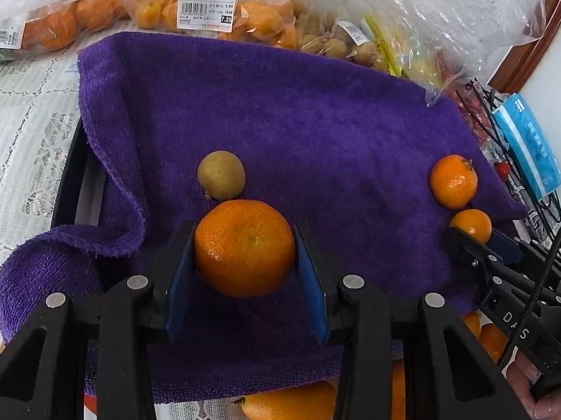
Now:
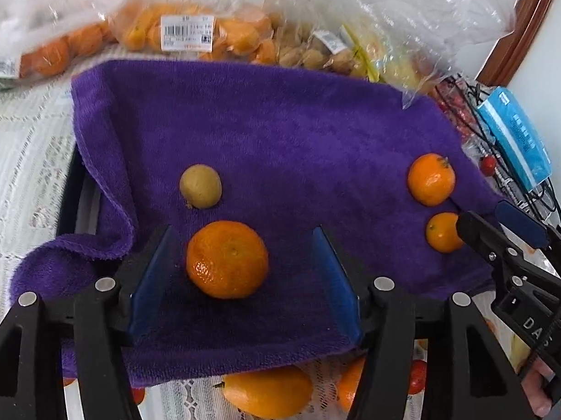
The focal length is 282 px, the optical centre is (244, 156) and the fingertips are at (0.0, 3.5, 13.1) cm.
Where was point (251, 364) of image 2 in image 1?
[283, 381]
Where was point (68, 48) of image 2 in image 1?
[76, 21]
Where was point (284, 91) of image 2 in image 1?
[308, 78]
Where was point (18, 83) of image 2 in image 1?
[19, 55]
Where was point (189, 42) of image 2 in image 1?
[207, 21]
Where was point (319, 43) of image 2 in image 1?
[343, 33]
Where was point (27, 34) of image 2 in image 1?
out of view
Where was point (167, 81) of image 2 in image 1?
[184, 58]
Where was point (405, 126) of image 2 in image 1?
[426, 124]
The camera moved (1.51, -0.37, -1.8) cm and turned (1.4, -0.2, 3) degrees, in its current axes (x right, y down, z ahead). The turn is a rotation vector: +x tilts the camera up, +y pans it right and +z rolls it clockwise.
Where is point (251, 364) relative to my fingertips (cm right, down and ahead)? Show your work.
Same point in image 1: (283, 381)
Lens distortion: too large to triangulate
Depth by eye: about 9.3 cm
Right of the camera: about 0.3 cm
Down from the camera: about 8.6 cm
Offset = (right, down, depth) - fingertips = (0.3, 8.6, 9.3) - (0.0, 3.5, 13.1) = (0.3, 5.1, -3.8) cm
If I closed now, would that point be between the fingertips? no
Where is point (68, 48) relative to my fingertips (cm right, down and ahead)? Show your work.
Same point in image 1: (76, 21)
Lens distortion: too large to triangulate
Depth by eye: about 23.0 cm
Right of the camera: about -17.8 cm
Down from the camera: about -11.0 cm
Offset = (right, down, depth) - fingertips = (-17.8, -11.0, 23.0) - (0.0, 3.5, 13.1) = (-17.8, -14.5, 9.9) cm
If I closed now, would that point be between the fingertips? no
